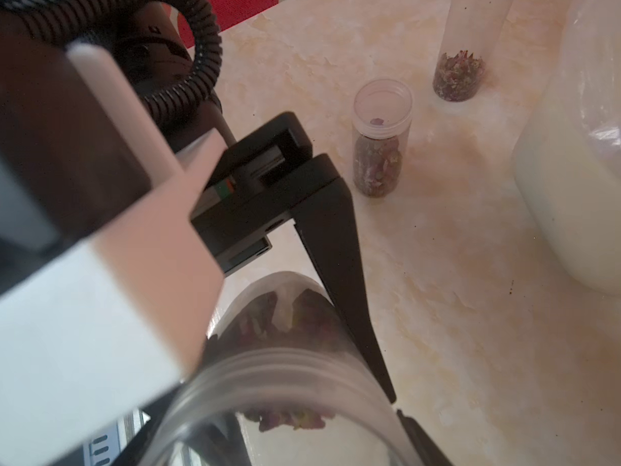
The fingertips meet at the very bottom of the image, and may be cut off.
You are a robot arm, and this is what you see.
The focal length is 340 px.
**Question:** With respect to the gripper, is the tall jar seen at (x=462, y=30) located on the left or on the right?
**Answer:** right

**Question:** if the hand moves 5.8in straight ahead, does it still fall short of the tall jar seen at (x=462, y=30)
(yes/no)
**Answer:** Yes

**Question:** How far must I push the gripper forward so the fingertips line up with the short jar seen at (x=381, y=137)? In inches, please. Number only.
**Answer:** 10.1

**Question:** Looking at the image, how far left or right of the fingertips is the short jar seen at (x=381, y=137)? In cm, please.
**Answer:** right 9.3

